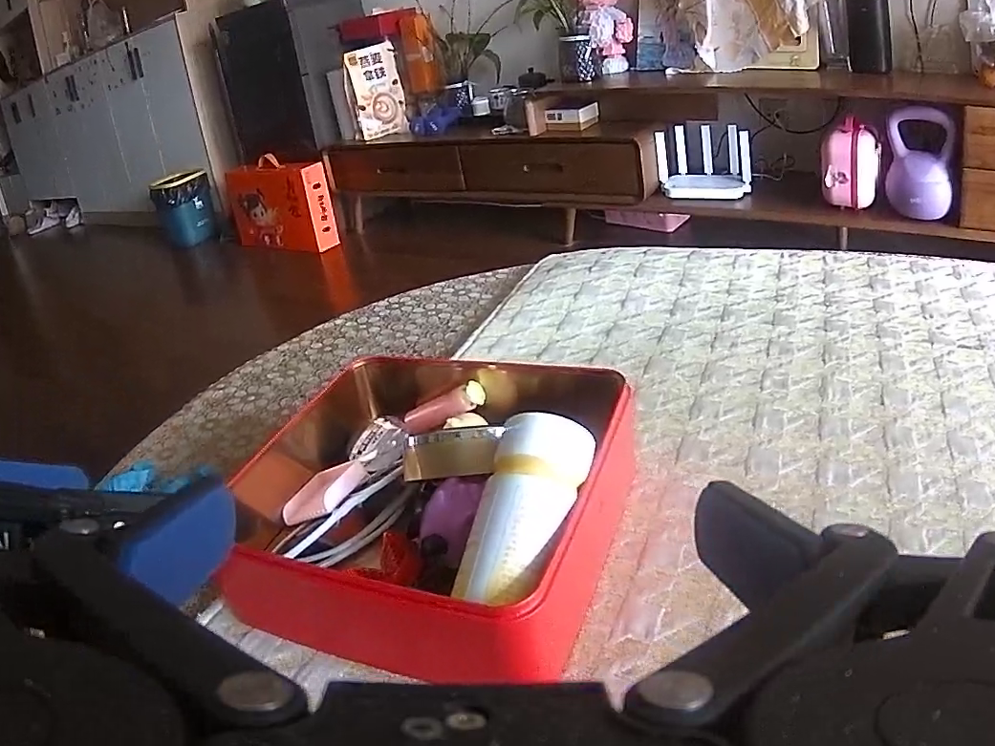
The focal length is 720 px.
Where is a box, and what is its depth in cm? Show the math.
Pixel: (278, 204)
Edges: (268, 154), (289, 248)
Apparent size = sqrt((289 - 268)^2 + (248 - 154)^2) = 96 px
True size ≈ 35.2 cm
Depth = focal length * true size / apparent size = 720 * 35.2 / 96 = 264.0 cm
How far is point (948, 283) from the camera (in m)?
0.530
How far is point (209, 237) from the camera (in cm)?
288.6
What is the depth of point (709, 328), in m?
0.547
